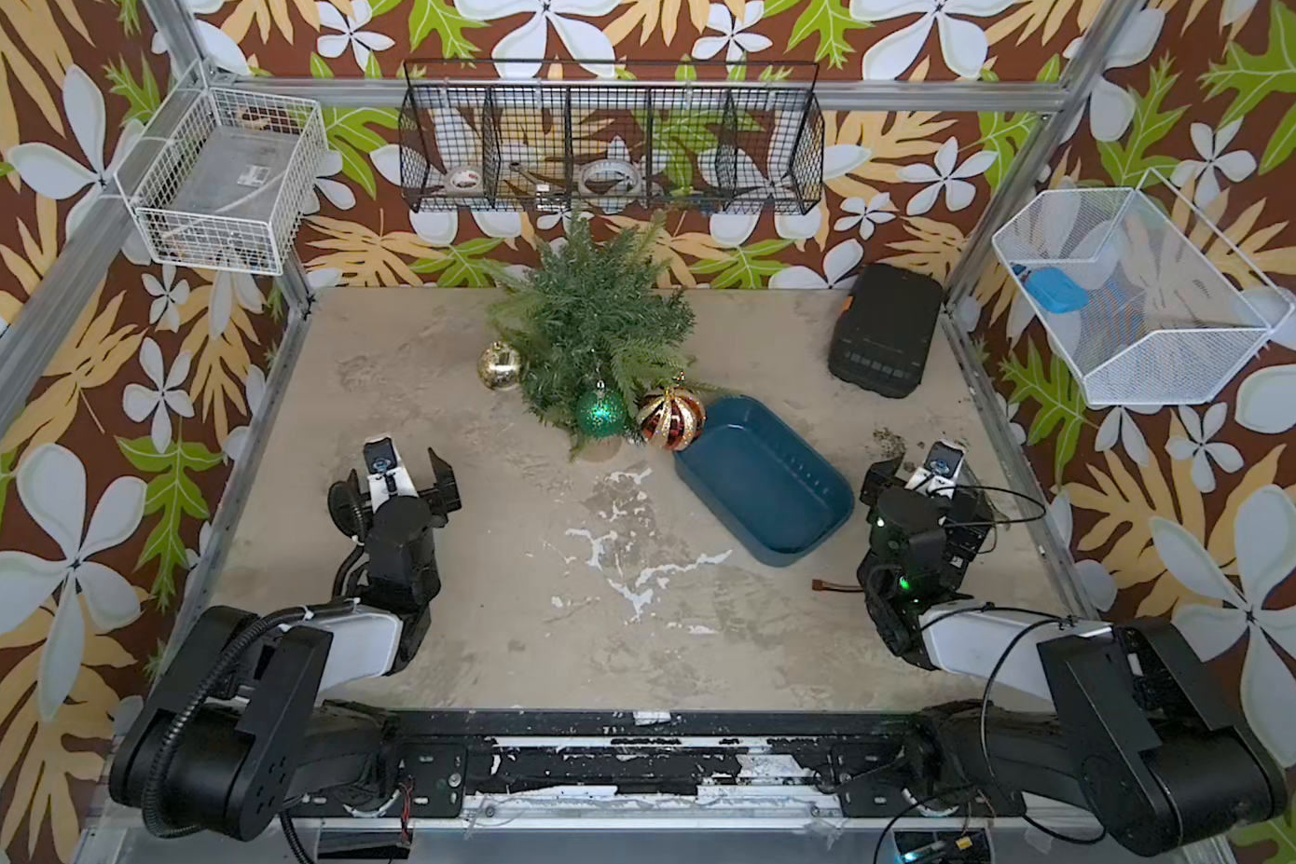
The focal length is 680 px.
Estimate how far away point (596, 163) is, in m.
1.005
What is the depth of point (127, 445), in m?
0.807
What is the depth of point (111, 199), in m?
0.750
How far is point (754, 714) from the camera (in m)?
0.818
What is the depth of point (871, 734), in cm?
80.3
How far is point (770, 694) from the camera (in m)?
0.822
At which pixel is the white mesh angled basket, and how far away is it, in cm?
(1172, 310), 79.5 cm
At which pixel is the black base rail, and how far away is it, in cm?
(445, 764), 76.3 cm
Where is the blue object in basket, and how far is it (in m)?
(1054, 289), 0.877 m
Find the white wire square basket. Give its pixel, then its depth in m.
(227, 178), 0.875 m
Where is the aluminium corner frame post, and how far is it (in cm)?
(81, 248), 70.7 cm
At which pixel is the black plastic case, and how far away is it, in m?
(885, 323), 1.150 m
